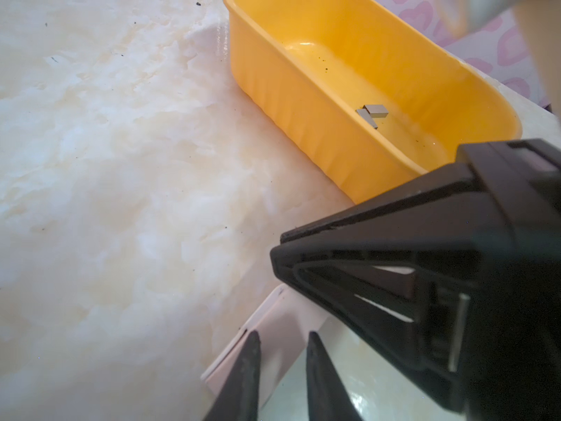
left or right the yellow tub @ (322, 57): right
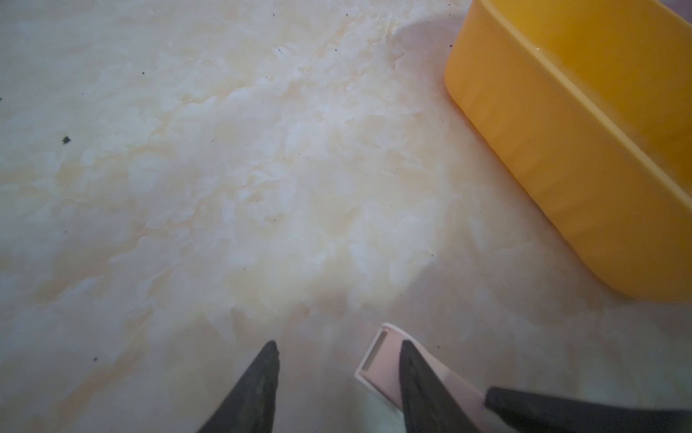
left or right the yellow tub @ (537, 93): right
